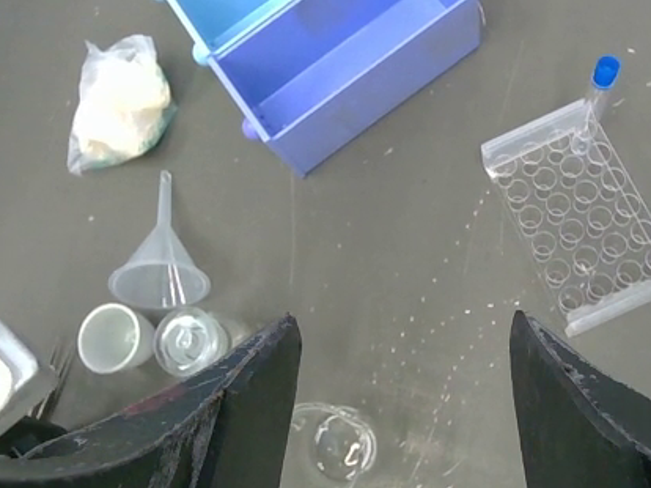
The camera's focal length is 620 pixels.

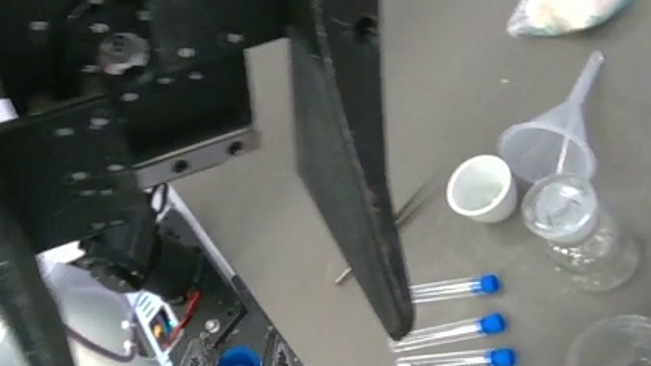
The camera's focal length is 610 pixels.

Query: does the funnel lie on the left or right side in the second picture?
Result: right
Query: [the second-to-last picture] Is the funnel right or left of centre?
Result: left
